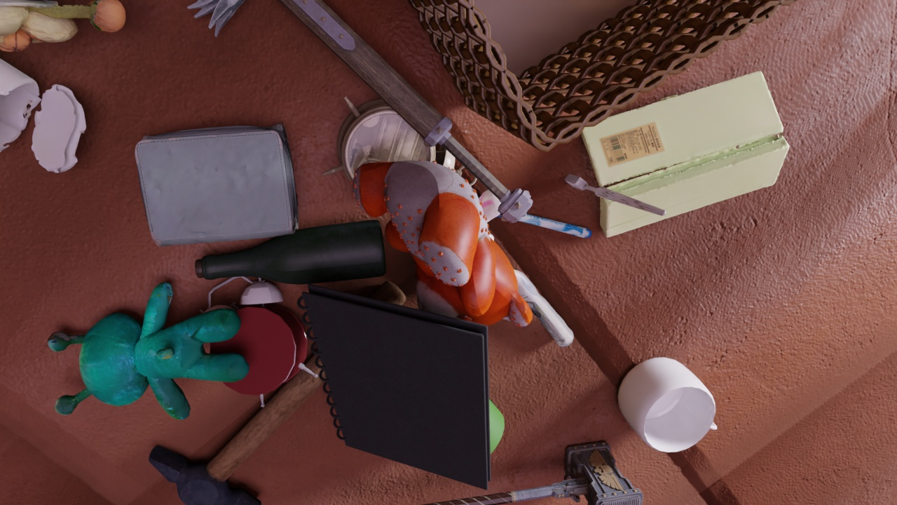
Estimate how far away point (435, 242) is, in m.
0.501
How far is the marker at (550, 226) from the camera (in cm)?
66.2
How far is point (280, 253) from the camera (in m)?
0.581
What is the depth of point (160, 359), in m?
0.555
